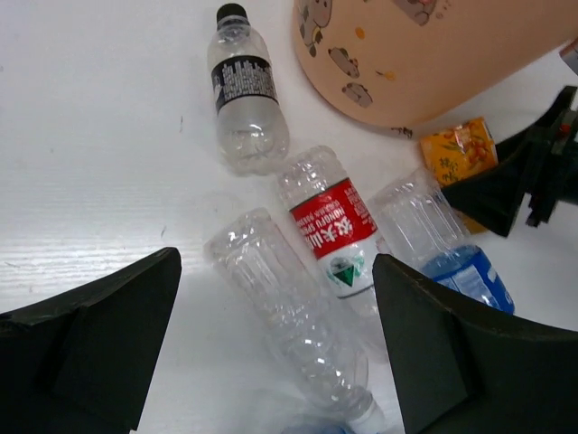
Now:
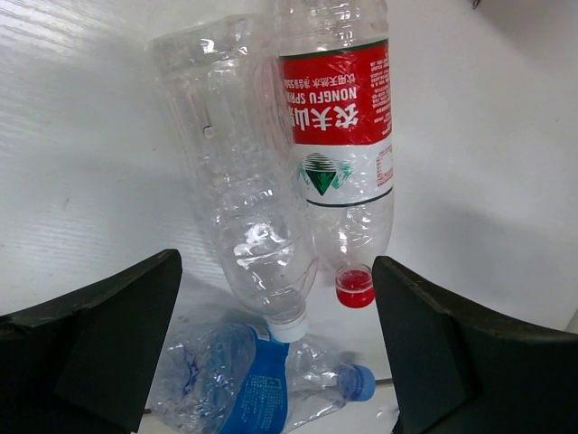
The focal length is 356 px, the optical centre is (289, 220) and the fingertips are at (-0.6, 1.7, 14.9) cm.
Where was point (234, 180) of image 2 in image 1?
[284, 312]
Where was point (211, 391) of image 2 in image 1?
out of view
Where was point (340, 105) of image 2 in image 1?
[337, 220]
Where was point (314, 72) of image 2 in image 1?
[313, 208]
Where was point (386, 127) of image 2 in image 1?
[372, 225]
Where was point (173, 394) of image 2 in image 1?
out of view
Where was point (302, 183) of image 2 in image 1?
[333, 287]
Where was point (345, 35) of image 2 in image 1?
[322, 184]
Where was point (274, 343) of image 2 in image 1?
out of view
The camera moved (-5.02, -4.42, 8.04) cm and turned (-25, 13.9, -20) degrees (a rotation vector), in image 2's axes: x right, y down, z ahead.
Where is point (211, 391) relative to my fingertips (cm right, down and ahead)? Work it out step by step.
In image 1: out of view, so can't triangulate
Estimated depth ≈ 24.0 cm
Right of the camera = (x − centre x) × depth / focal length = (211 − 289) × 24.0 / 356 = -5.3 cm
Down from the camera = (y − centre y) × depth / focal length = (391 − 220) × 24.0 / 356 = 11.5 cm
Offset = (right, down, depth) − fingertips = (-5.3, 11.5, 24.0) − (-0.6, 1.7, 14.9) = (-4.7, 9.8, 9.1) cm
Is that point where the fingertips would close? no
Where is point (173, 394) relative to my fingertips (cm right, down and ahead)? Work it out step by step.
In image 1: out of view, so can't triangulate
Estimated depth ≈ 24.1 cm
Right of the camera = (x − centre x) × depth / focal length = (173 − 289) × 24.1 / 356 = -7.9 cm
Down from the camera = (y − centre y) × depth / focal length = (394 − 220) × 24.1 / 356 = 11.8 cm
Offset = (right, down, depth) − fingertips = (-7.9, 11.8, 24.1) − (-0.6, 1.7, 14.9) = (-7.3, 10.1, 9.2) cm
Is that point where the fingertips would close? no
